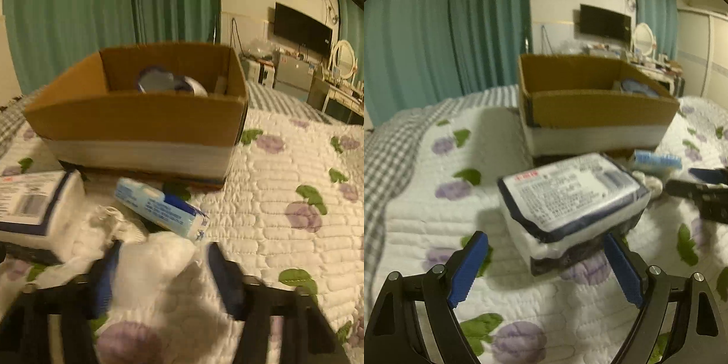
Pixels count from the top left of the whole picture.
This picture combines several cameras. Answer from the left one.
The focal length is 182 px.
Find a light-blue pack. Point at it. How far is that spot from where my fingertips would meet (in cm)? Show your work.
Where the fingertips would meet: at (167, 247), depth ≈ 12.9 cm
Light-blue pack: at (163, 212), depth ≈ 13.1 cm
Ahead = object depth - fingertip depth = 13.1 - 12.9 = 0.2 cm
Right of the fingertips ≈ -0.3 cm
Down from the fingertips ≈ -2.6 cm
Total distance = √(ahead² + right² + down²) = √(0.2² + (-0.3)² + (-2.6)²) = 2.6 cm
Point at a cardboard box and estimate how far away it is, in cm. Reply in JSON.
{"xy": [137, 118], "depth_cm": 12.5}
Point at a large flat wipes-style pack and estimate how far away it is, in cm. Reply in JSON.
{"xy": [28, 212], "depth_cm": 11.3}
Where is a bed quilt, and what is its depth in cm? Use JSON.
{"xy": [298, 182], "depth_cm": 17.5}
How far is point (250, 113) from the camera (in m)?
0.26
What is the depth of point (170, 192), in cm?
19.4
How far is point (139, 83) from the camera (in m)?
0.13
